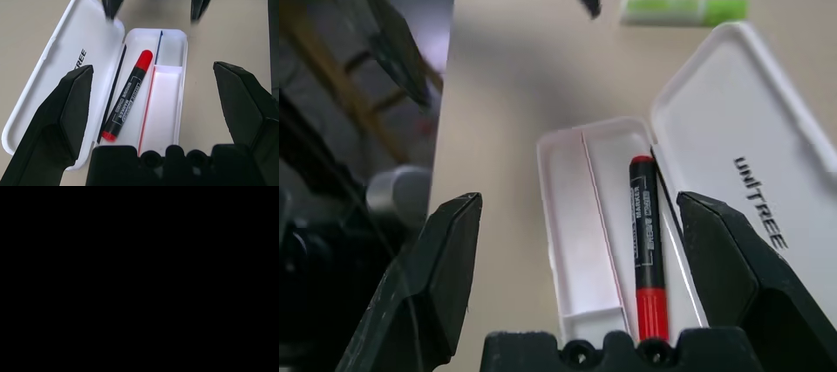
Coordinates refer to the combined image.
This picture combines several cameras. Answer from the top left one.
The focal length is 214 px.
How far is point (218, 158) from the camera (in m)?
0.06
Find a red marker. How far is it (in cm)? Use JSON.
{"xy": [127, 96], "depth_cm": 25.2}
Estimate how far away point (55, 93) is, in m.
0.09
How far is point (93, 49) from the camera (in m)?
0.27
